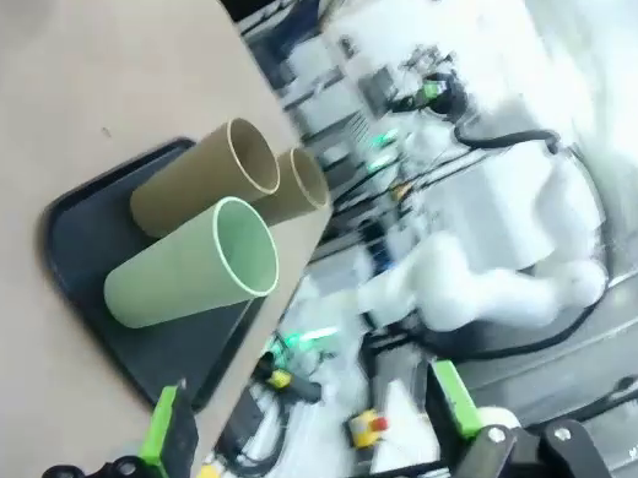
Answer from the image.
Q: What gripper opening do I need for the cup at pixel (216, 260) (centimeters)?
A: 7.0
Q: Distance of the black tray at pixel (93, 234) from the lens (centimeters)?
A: 40.2
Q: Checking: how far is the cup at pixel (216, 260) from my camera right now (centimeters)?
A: 32.0
